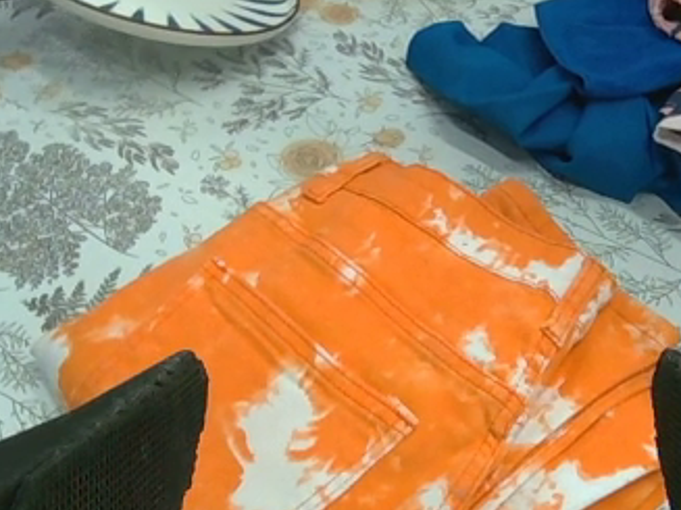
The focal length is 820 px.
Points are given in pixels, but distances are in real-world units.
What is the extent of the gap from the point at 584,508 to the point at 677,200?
0.728 feet

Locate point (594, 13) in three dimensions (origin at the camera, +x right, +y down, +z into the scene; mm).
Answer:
(177, -169, 555)

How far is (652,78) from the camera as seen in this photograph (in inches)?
19.45

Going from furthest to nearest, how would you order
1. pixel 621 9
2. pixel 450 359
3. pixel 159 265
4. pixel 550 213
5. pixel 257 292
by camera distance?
1. pixel 621 9
2. pixel 550 213
3. pixel 159 265
4. pixel 257 292
5. pixel 450 359

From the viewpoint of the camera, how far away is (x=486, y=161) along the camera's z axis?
0.535 m

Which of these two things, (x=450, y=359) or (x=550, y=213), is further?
(x=550, y=213)

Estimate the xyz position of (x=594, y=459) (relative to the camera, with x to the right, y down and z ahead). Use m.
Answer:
(0.119, 0.096, 0.371)

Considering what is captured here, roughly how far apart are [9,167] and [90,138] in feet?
0.171

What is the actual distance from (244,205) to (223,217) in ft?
0.050

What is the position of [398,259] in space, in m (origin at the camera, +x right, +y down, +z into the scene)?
(0.032, 0.002, 0.437)

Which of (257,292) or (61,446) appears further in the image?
(257,292)

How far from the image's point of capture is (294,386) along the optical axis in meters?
0.398

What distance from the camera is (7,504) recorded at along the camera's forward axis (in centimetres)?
8.6

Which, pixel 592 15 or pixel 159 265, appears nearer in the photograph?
pixel 159 265

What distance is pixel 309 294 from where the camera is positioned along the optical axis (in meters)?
0.427

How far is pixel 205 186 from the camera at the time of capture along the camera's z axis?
0.526 metres

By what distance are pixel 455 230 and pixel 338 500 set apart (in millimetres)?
162

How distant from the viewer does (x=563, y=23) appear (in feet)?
1.824

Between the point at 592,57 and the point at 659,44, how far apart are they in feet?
0.144

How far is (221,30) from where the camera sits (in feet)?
1.888

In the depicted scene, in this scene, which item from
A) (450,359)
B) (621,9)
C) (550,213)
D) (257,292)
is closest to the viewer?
(450,359)

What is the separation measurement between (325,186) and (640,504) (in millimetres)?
245

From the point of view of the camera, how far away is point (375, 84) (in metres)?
0.585
